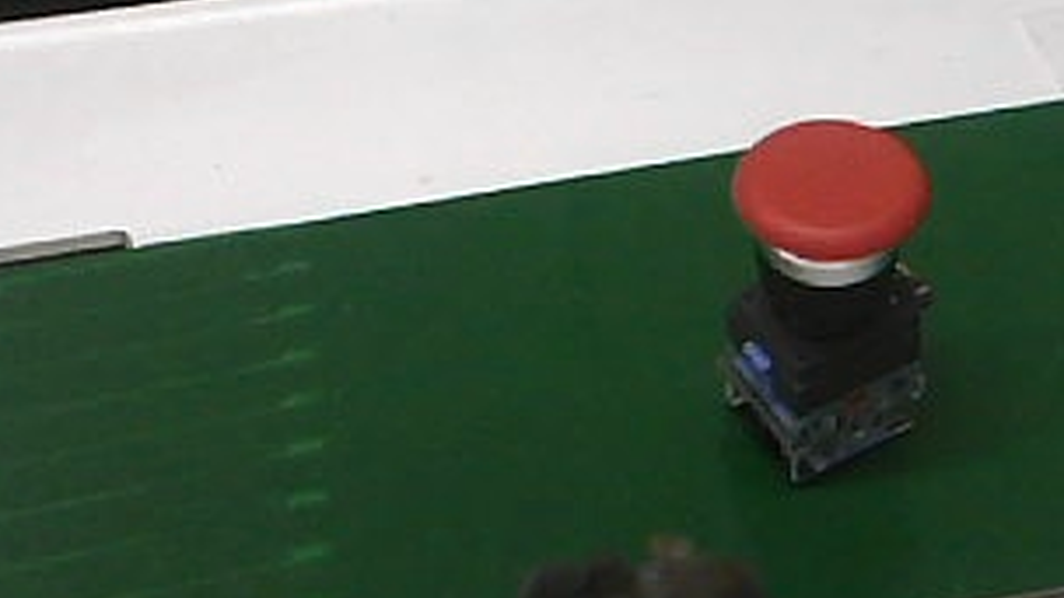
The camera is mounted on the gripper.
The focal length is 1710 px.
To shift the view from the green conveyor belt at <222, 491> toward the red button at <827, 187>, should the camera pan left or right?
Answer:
Right.
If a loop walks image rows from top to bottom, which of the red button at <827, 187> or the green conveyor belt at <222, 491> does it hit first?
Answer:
The red button.
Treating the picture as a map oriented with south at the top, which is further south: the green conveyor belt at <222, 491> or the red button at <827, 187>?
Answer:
The red button.
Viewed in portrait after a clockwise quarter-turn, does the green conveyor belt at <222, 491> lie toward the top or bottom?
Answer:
Top.
